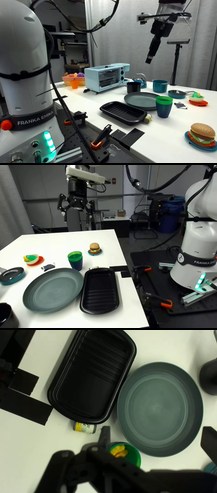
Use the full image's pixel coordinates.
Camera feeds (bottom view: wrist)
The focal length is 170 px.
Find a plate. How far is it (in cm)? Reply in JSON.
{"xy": [157, 407], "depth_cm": 48.2}
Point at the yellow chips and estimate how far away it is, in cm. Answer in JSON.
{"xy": [118, 450], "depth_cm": 38.9}
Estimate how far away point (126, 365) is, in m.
0.435
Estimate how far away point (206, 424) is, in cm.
52.9
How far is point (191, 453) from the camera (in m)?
0.513
